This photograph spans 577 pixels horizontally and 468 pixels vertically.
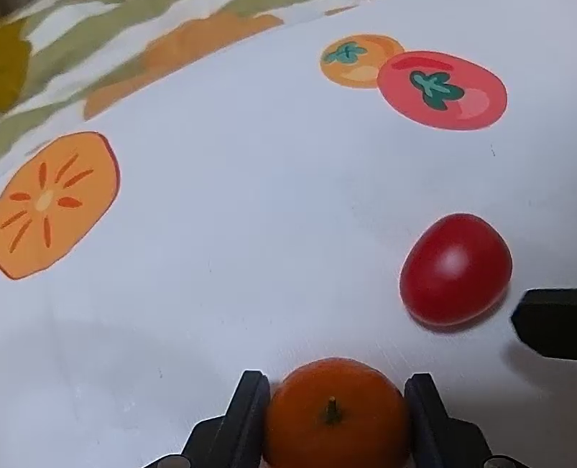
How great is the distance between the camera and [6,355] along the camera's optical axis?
15.1 centimetres

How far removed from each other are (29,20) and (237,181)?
739mm

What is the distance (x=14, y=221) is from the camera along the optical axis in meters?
0.192

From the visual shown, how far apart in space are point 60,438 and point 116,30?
62.3cm

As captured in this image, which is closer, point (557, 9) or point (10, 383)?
point (10, 383)

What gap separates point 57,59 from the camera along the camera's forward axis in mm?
589

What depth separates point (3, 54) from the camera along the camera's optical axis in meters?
0.628

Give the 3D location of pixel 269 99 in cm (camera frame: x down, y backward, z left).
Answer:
(-6.4, -20.3, 1.0)

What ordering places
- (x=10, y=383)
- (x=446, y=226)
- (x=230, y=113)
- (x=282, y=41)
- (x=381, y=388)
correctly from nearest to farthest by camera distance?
(x=381, y=388)
(x=446, y=226)
(x=10, y=383)
(x=230, y=113)
(x=282, y=41)

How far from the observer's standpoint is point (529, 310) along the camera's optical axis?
0.277ft

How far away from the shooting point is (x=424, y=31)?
0.724 ft

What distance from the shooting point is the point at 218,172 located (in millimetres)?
182

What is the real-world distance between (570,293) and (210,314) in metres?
0.110

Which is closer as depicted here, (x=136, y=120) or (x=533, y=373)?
(x=533, y=373)

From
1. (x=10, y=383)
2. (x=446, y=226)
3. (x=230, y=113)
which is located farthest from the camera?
(x=230, y=113)

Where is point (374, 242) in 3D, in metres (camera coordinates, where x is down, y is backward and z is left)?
(0.003, -0.152, -0.030)

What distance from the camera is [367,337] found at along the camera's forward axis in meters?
0.133

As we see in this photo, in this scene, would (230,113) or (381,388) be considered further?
(230,113)

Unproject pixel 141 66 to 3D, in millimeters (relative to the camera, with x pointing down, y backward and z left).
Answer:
(-232, -558, 205)

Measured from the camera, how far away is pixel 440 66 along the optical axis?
0.660ft

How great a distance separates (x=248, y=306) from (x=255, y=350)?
0.016 metres

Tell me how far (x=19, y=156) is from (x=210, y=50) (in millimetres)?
291

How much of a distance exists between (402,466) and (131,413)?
0.088 meters
